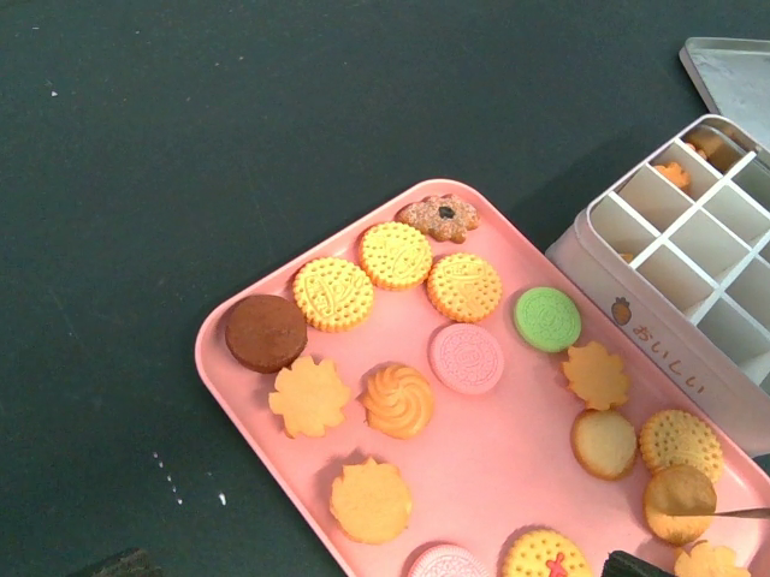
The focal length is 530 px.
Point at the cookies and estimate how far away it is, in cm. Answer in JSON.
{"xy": [398, 400], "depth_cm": 28.3}
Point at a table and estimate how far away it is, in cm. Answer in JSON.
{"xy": [43, 241], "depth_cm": 30.7}
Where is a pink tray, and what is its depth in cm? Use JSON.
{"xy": [489, 469], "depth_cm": 28.8}
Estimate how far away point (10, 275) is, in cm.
29.4
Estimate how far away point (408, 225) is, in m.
0.341
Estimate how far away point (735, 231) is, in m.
0.364
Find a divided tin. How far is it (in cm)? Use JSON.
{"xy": [651, 322], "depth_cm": 31.6}
